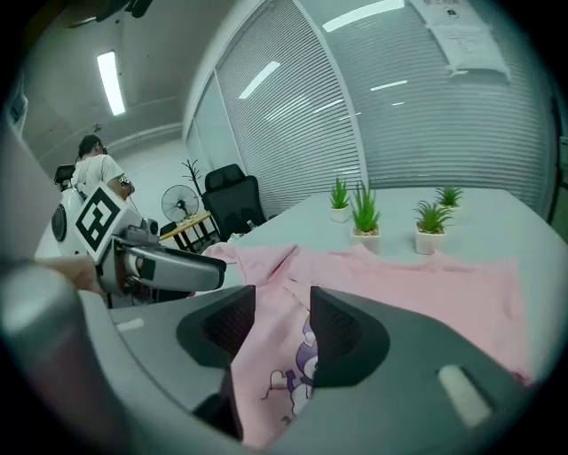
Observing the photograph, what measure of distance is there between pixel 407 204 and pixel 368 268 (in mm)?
333

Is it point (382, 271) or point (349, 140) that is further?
point (349, 140)

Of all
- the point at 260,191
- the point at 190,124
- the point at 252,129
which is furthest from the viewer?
the point at 190,124

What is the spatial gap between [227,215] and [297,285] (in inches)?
43.39

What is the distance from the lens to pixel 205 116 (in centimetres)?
143.8

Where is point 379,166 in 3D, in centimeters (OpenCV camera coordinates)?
(48.1, -28.4, 56.5)

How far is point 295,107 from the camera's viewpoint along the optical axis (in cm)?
68.6

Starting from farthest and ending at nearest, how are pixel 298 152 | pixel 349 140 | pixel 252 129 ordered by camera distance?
pixel 252 129, pixel 298 152, pixel 349 140

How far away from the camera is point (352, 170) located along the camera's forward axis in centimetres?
66.6

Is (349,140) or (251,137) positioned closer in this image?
(349,140)

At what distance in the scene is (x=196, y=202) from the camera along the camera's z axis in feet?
7.897

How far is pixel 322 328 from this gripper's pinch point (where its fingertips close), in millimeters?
49

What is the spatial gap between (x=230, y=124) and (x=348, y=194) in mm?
1341

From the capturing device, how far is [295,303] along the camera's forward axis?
0.184 meters

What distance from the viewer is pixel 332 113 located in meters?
0.579

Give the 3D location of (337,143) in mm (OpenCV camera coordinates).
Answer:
(296, -437, 649)

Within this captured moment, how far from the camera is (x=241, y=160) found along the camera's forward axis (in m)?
1.300

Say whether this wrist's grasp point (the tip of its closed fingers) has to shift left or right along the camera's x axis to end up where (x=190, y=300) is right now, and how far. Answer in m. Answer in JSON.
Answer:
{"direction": "left", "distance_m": 0.044}

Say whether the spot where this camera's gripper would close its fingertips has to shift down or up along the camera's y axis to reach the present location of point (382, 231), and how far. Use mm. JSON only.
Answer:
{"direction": "up", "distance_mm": 33}

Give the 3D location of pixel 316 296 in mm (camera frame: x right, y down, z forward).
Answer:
(23, 51, 85)

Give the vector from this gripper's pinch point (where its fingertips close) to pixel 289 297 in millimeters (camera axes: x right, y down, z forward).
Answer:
(16, 65, 90)

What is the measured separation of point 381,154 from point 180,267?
0.808 meters

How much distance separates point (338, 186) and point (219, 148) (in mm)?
1766

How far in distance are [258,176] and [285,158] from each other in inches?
15.48

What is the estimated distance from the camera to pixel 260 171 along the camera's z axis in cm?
118.4

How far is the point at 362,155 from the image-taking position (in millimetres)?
586
